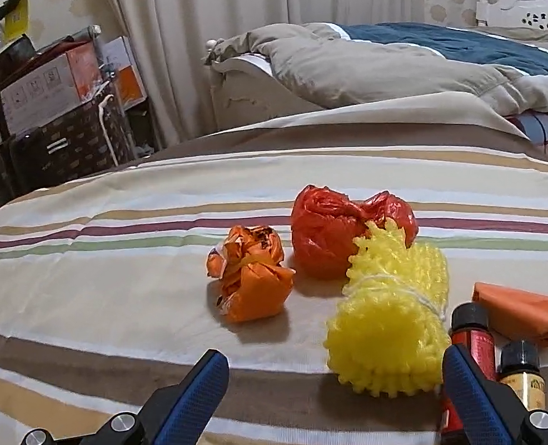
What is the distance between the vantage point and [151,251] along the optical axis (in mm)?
247

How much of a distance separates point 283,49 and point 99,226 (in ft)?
2.144

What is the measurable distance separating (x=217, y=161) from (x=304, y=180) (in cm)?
10.3

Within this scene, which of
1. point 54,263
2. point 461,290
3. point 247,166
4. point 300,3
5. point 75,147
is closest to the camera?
point 461,290

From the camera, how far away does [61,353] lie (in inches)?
7.05

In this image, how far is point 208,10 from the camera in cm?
158.6

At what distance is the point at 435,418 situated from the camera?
0.117 m

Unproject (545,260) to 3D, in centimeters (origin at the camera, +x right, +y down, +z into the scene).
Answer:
(18.0, 2.0, 17.4)

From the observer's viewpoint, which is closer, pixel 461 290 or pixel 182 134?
pixel 461 290

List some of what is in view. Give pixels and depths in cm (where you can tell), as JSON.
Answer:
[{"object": "red bottle", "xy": [481, 346], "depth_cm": 12.1}, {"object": "striped cloth", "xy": [108, 291], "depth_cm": 21.9}, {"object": "red plastic bag", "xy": [334, 230], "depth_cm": 18.1}, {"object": "bed", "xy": [524, 73], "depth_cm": 42.1}, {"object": "orange crumpled wrapper", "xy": [252, 273], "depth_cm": 16.5}, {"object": "yellow foam net", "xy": [394, 321]}]

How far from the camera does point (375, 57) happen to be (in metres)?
0.523

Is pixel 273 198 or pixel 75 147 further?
pixel 75 147

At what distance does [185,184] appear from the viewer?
32.1 centimetres

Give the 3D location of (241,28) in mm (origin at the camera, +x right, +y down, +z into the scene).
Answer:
(-224, -1102, 1714)

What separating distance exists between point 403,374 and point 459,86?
16.89 inches

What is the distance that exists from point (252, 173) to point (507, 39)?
1.896 meters

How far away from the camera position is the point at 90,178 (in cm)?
39.2

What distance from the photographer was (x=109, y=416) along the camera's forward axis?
0.465ft
